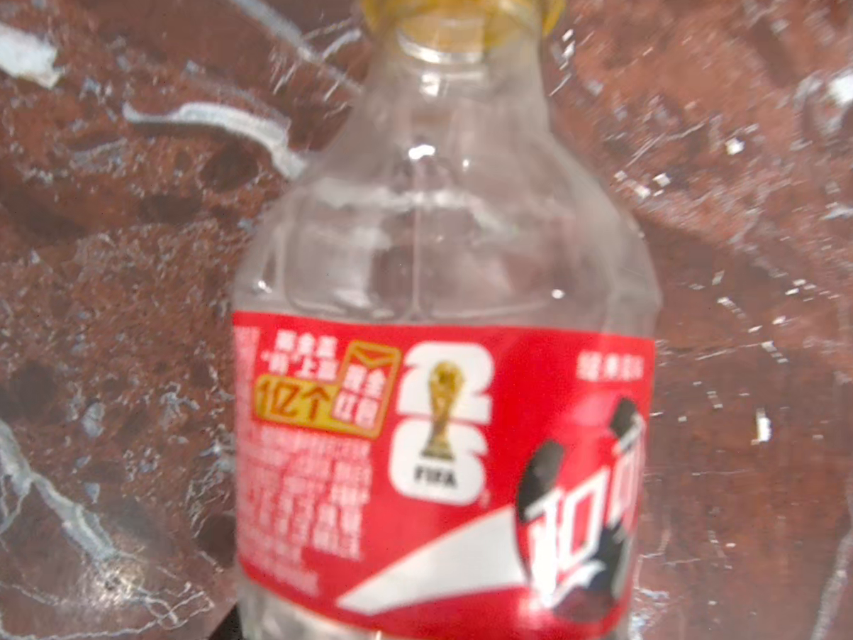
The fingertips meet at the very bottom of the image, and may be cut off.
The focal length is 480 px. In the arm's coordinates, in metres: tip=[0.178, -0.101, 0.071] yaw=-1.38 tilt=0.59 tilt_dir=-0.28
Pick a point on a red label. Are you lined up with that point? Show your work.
Red label: pixel (442, 451)
Going straight down, the gripper lands at: (351, 529)
Offset right in the picture ≈ -0.009 m (measured parallel to the ground, though from here the point appears right of the landing spot)
Offset up in the picture ≈ 0.037 m
Picture right, in the arm's axes = (cos(yaw), sin(yaw)) = (cos(-1.38), sin(-1.38)) = (0.190, -0.982)
Picture up, in the arm's axes = (-sin(yaw), cos(yaw)) = (0.982, 0.190)
Move = offset right × picture right + offset up × picture up = -0.009 × (0.190, -0.982) + 0.037 × (0.982, 0.190) = (0.035, 0.016) m
New position = tip + move = (0.178, -0.101) + (0.035, 0.016) = (0.213, -0.085) m
Distance to move = √(0.035² + 0.016²) = 0.038 m
Lined up (within 0.02 m)? 0.038 ≥ 0.02, so no
